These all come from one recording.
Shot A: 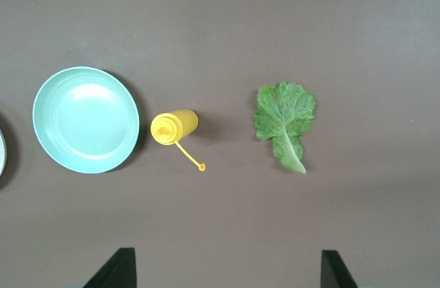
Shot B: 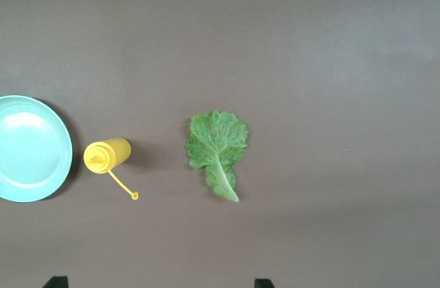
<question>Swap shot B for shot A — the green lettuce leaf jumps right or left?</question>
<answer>right</answer>
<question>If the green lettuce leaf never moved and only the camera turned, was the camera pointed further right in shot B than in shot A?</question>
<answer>yes</answer>
